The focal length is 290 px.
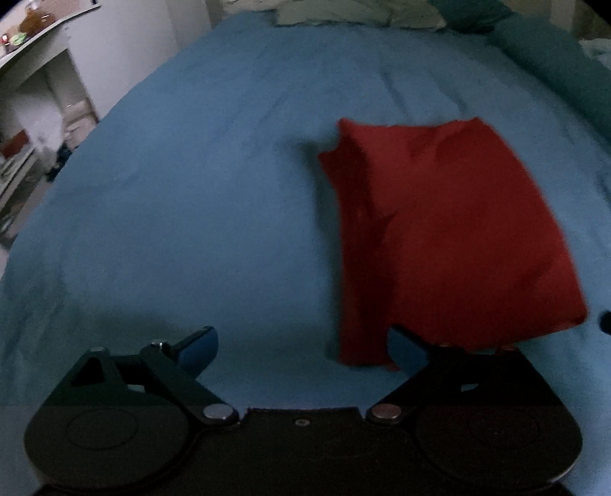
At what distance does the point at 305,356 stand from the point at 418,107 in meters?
0.38

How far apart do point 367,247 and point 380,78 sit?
39.0cm

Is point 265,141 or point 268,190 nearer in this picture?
point 268,190

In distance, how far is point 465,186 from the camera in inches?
9.67

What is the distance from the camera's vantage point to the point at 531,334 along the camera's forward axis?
0.537 ft

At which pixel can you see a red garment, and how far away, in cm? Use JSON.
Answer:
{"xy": [438, 237], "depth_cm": 21.2}

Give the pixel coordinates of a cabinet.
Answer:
(46, 88)

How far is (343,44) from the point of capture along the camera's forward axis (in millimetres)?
572

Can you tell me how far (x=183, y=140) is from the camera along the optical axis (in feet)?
1.09

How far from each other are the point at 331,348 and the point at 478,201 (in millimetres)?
197

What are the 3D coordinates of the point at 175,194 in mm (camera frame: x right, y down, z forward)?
(-138, -72, 274)

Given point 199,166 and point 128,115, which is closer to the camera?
point 199,166

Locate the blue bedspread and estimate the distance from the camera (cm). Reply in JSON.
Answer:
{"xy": [190, 190], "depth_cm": 27.5}

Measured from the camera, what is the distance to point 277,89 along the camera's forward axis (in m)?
0.41

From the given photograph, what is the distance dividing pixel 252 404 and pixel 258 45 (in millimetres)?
824

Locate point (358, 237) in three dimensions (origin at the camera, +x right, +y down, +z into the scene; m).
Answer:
(0.043, -0.020, 0.225)

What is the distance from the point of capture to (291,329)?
0.626 feet

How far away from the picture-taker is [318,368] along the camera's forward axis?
0.18 m

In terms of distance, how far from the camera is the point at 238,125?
0.34m

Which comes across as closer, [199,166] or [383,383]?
[383,383]
